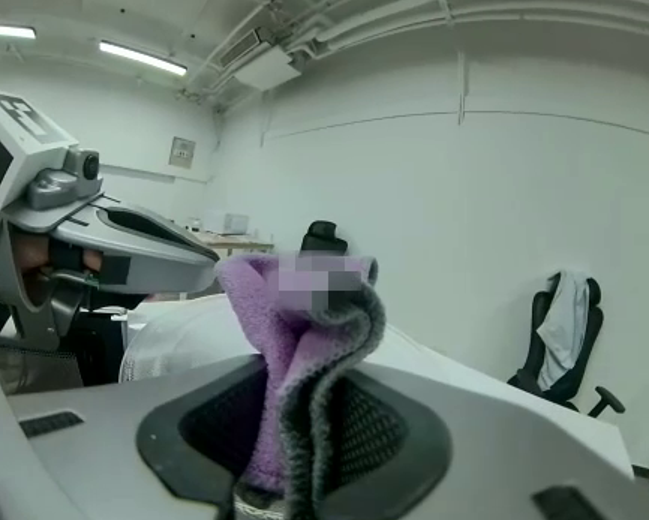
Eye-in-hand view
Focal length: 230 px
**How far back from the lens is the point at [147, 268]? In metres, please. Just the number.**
0.11

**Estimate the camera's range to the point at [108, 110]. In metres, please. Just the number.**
2.43

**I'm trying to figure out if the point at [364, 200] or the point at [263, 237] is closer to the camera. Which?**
point at [364, 200]

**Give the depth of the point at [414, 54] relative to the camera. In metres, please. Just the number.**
1.58

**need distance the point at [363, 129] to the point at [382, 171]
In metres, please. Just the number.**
0.51

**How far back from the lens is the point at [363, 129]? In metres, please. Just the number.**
1.99

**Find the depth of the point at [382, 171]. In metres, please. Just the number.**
1.88

